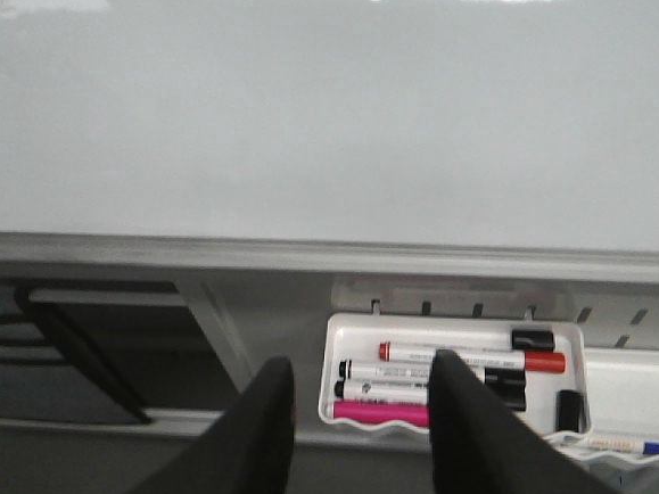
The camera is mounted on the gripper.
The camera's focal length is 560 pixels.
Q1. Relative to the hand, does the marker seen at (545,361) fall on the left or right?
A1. right

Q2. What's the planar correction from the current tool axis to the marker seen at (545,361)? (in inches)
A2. right 5.5 and down 6.5

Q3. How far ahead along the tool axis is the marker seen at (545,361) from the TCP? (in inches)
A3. 10.5

